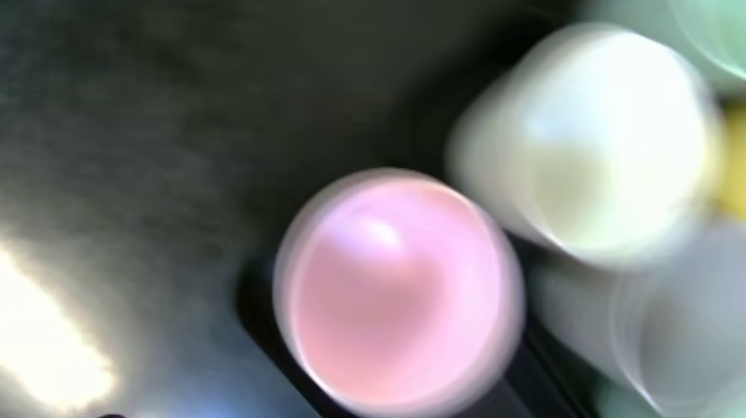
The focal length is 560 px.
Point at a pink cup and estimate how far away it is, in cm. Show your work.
Position in the image: (370, 287)
Edge pixels: (314, 380), (482, 212)
Size in the image = √((482 - 314)² + (380 - 212)²) = 238 px
Actual size ≈ 7.4 cm
Depth = focal length · actual size / size in the image = 560 · 7.4 / 238 = 17.4 cm
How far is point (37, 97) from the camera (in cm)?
22.6
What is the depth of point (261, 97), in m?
0.248
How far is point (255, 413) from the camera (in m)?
0.260
